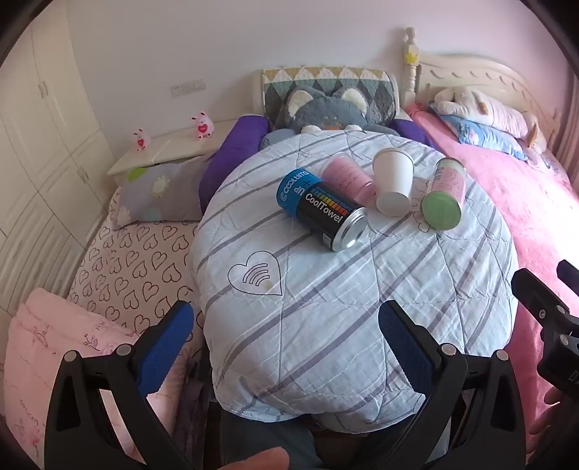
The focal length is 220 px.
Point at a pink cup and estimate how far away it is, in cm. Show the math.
Position in the image: (340, 170)
Edge pixels: (326, 161), (375, 193)
Apparent span = sqrt((375 - 326)**2 + (193 - 161)**2) = 59 px
Physical span ~ 8.4 cm
Depth = focal length * physical span / apparent span = 220 * 8.4 / 59 = 31.3 cm
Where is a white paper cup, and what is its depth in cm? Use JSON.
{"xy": [393, 165], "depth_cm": 29.3}
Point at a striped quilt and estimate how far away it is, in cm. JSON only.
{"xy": [294, 338], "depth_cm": 21.2}
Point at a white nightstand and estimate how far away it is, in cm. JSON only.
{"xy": [176, 145], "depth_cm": 114.7}
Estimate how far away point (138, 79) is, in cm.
97.3
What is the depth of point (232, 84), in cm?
106.5
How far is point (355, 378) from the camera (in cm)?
17.8
